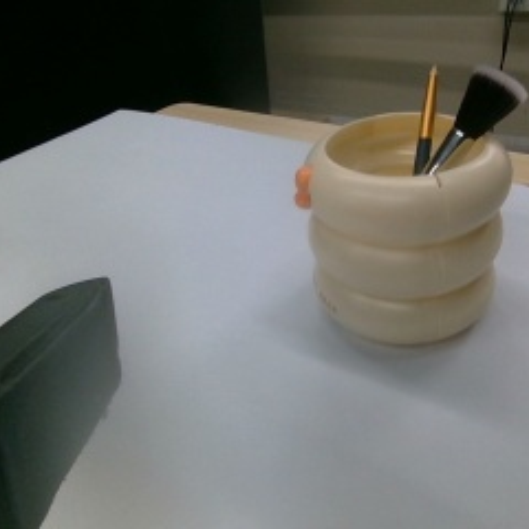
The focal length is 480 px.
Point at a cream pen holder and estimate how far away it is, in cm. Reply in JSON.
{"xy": [404, 228], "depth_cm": 20.9}
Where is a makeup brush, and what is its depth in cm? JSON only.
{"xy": [497, 93], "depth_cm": 21.7}
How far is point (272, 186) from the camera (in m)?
0.43
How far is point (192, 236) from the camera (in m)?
0.38
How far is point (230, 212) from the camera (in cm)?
39.8
